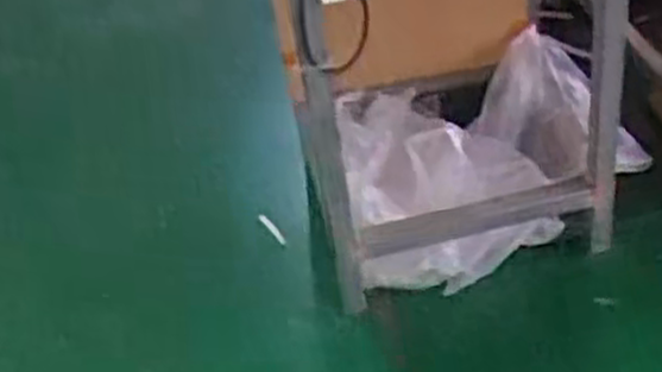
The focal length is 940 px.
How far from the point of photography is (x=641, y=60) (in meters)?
2.05

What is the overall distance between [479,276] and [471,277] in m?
0.02

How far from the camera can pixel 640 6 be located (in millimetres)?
2754

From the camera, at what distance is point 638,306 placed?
1723 millimetres

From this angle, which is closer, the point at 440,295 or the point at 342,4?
the point at 342,4

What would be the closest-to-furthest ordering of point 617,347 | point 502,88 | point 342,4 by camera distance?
point 342,4, point 617,347, point 502,88

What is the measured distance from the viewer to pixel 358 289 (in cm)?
171.8

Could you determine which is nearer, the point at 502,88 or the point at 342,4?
the point at 342,4

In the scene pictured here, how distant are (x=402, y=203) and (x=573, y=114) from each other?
47.1 cm

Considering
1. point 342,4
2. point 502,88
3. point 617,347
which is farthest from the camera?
point 502,88

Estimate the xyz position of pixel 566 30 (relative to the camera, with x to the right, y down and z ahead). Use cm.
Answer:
(69.6, -46.3, 272.6)

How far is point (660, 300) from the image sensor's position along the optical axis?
1712 millimetres

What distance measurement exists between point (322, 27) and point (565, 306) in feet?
2.41

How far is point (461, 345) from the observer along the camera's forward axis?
5.719 feet

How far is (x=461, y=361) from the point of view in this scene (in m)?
1.74

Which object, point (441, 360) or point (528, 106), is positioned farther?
point (528, 106)

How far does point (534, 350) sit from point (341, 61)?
0.67m

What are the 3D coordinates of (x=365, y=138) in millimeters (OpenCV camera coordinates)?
(67, -90, 1794)

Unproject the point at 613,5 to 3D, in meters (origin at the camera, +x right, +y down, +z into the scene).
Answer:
(0.516, -0.331, 1.668)

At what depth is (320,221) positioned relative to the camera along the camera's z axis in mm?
1629

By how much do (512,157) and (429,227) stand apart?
0.22 metres

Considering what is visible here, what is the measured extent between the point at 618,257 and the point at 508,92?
16.41 inches

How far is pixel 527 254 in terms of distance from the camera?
177.2cm
